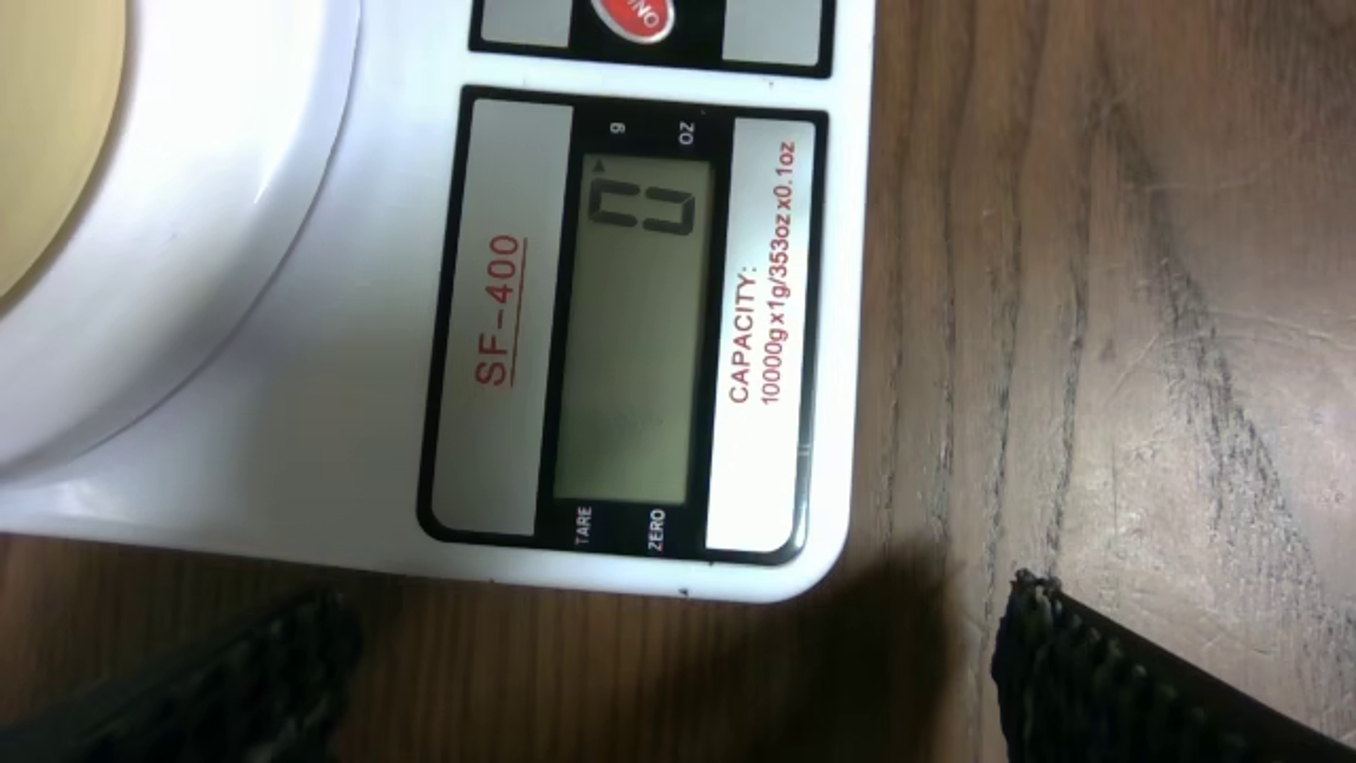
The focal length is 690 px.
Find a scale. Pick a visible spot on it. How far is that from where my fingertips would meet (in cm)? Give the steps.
Where the fingertips would meet: at (675, 626), depth ≈ 9.5 cm
Scale: at (848, 253), depth ≈ 10.4 cm
Ahead = object depth - fingertip depth = 10.4 - 9.5 = 0.9 cm
Right of the fingertips ≈ 2.6 cm
Down from the fingertips ≈ -5.3 cm
Straight-line distance = √(ahead² + right² + down²) = √(0.9² + 2.6² + (-5.3)²) = 6.0 cm
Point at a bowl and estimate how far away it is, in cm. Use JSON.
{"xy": [64, 191], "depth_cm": 8.8}
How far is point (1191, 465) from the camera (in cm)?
10.9
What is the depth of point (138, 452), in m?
0.10
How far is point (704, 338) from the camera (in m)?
0.10
